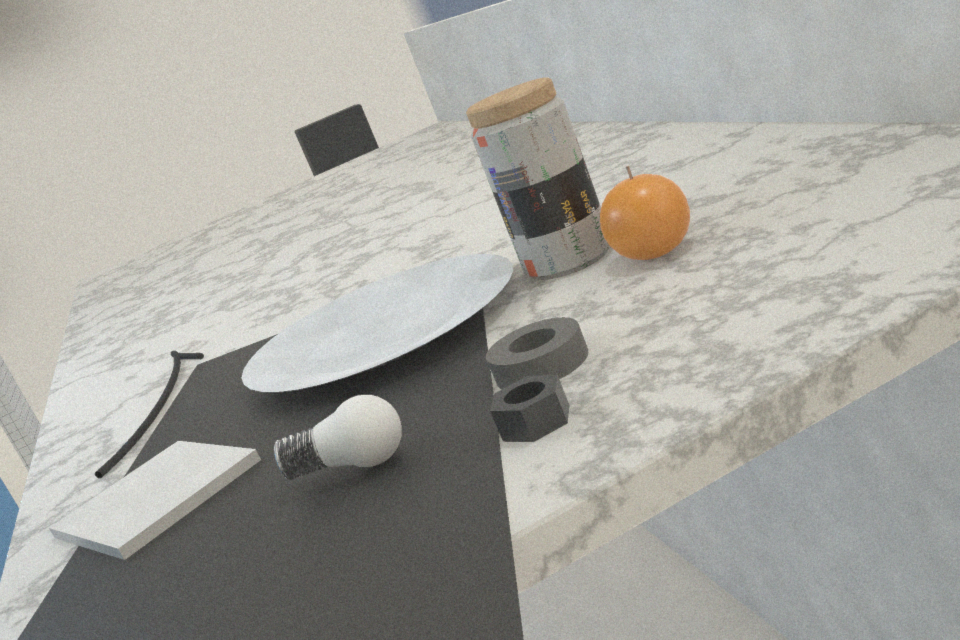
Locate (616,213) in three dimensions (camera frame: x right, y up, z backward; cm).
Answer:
(9.9, 7.7, -72.8)

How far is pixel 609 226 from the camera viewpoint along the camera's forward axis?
28.95 inches

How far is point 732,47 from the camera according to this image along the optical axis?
1.006 metres

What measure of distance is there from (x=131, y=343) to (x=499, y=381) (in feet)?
2.273

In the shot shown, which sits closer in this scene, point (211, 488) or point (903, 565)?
point (211, 488)

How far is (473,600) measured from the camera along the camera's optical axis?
429mm

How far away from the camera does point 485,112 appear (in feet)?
2.482

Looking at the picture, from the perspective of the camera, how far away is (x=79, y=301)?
162.9 centimetres

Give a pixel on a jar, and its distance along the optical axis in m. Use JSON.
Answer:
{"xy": [539, 179], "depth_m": 0.764}

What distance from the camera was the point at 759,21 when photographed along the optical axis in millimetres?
948

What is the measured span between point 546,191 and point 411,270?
202 millimetres

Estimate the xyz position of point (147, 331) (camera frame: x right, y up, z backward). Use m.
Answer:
(-0.400, -0.014, -1.206)

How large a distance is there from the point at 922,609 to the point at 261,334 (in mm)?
819

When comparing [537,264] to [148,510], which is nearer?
[148,510]

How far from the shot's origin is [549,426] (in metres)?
0.548

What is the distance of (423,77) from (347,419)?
1.533 meters

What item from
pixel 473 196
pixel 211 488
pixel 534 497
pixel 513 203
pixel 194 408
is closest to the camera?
pixel 534 497

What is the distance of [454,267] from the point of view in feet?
2.916
